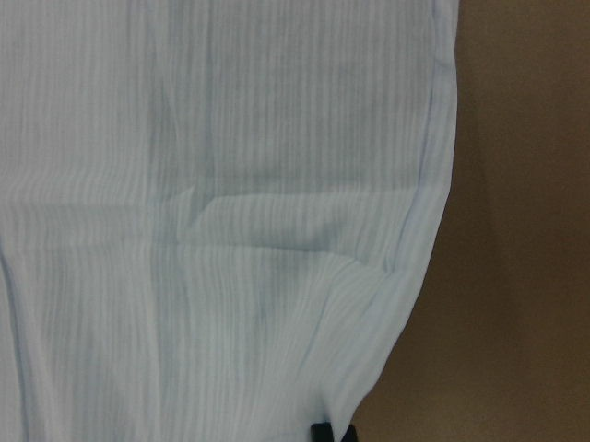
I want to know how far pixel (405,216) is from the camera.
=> About 8.5 in.
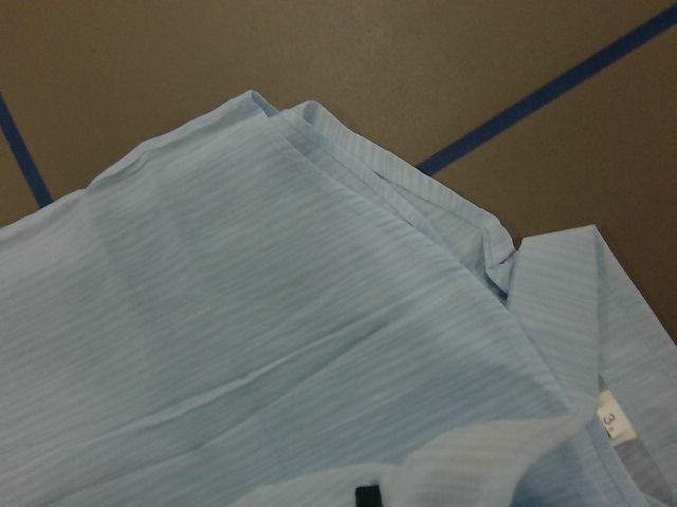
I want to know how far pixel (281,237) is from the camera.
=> About 11.0 in.
